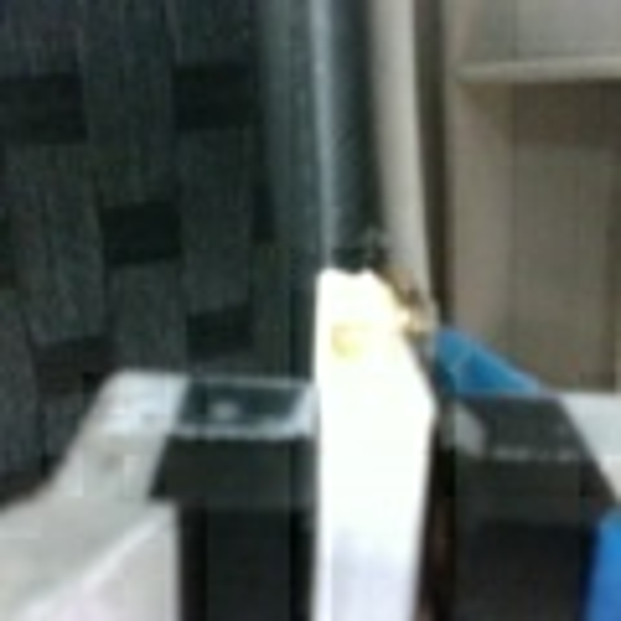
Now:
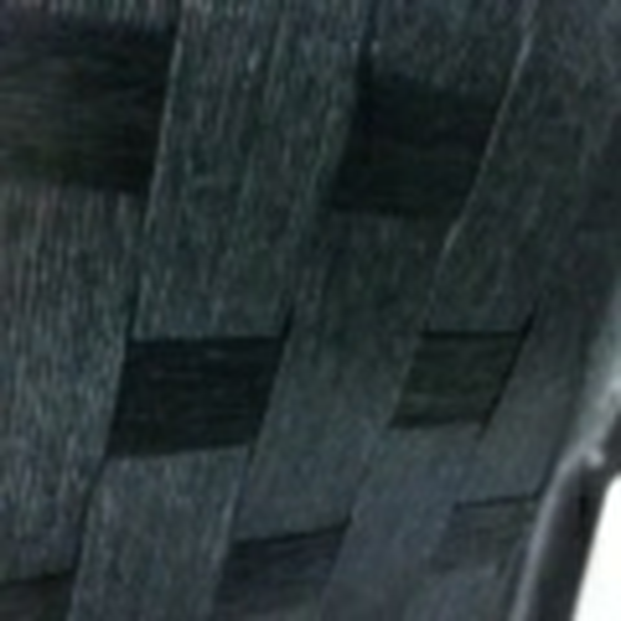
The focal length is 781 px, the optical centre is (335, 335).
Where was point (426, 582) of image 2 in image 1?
[47, 405]
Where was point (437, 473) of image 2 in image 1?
out of view
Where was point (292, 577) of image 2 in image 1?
out of view
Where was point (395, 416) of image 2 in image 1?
out of view
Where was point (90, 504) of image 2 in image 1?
out of view
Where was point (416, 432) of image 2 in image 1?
out of view
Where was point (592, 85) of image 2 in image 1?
out of view
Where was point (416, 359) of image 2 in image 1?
out of view
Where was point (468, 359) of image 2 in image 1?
out of view
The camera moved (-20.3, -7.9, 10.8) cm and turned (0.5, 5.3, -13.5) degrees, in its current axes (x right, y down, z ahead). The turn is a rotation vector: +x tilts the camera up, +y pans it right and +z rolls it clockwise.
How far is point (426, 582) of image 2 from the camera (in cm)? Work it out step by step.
Same point in image 1: (47, 405)
Lens distortion: small
Without the rotation = (47, 405) rotated by (-0.5, -5.3, 13.5) degrees = (-47, 334)
Shift in x = -47 - 426 = -473 px
Pixels from centre = -47 - 335 = -382 px
Depth = (focal length * move right - pixels from centre * move ahead) / shift = (781 * (-20.3) - (-382) * 10.8) / (-473) = (-15854.3 - (-4125.6)) / (-473) = -11728.7 / (-473) = 24.8 cm
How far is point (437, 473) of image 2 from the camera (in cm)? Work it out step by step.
Same point in image 1: out of view, so can't triangulate
Depth by eye: about 22.4 cm
